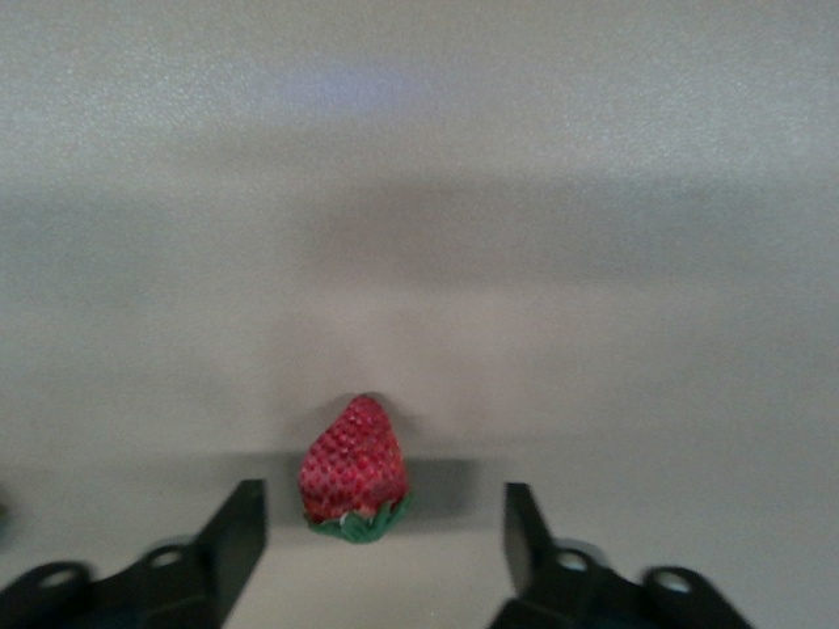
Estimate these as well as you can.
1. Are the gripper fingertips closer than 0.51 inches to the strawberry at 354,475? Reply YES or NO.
NO
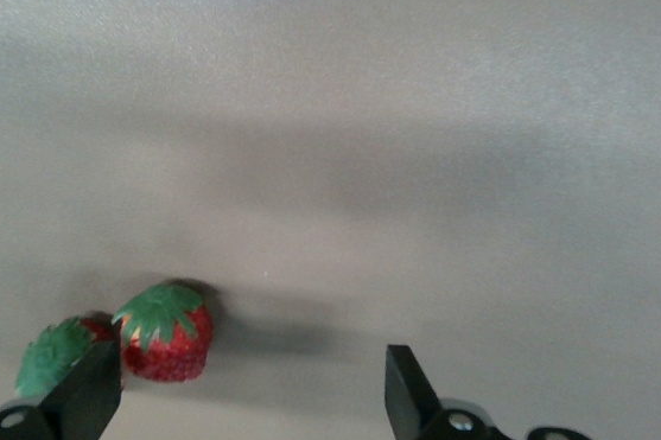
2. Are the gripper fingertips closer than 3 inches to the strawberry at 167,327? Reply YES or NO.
YES
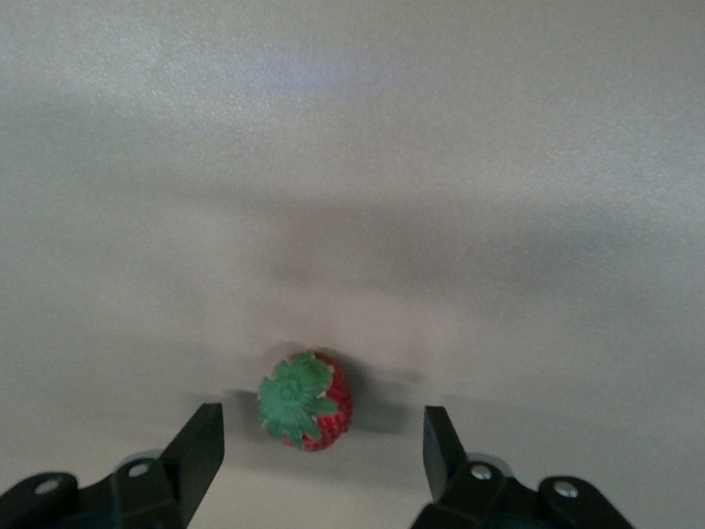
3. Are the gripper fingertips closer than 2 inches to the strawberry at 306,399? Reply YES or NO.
YES
